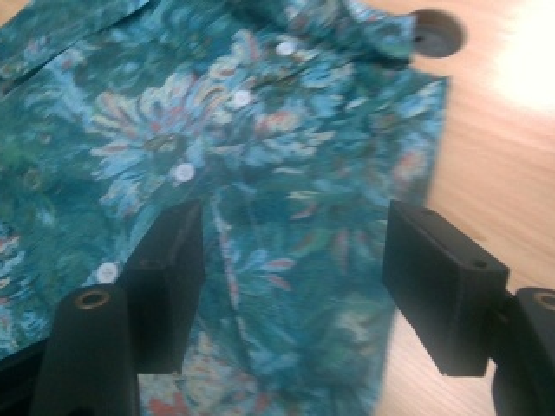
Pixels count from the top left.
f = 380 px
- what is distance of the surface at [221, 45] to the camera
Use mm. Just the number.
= 292
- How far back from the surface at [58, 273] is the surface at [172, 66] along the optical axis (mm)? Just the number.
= 57
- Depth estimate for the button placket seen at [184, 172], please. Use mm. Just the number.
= 252
